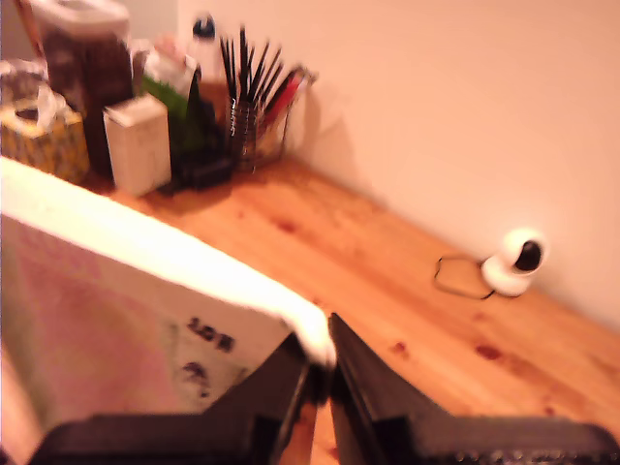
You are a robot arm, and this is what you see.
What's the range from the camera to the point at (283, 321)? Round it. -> It's 11 centimetres away.
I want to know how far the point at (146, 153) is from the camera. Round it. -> Looks like 77 centimetres.
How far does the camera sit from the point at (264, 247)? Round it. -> It's roughly 77 centimetres from the lens.
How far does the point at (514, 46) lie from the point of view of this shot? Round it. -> About 66 centimetres.
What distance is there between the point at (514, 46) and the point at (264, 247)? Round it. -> It comes to 50 centimetres.
